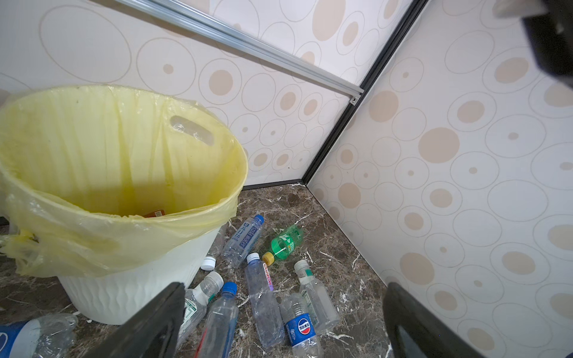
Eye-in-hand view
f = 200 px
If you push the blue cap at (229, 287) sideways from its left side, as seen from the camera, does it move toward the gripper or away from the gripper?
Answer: Toward the gripper
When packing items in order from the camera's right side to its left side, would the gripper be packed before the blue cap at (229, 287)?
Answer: Yes
